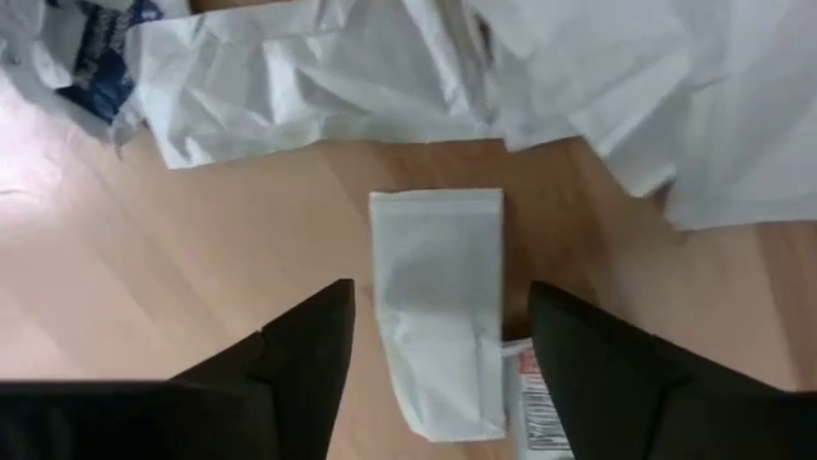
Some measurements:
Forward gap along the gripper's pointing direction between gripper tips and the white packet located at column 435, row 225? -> 1 centimeter in the pointing direction.
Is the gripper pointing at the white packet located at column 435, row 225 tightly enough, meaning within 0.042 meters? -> yes
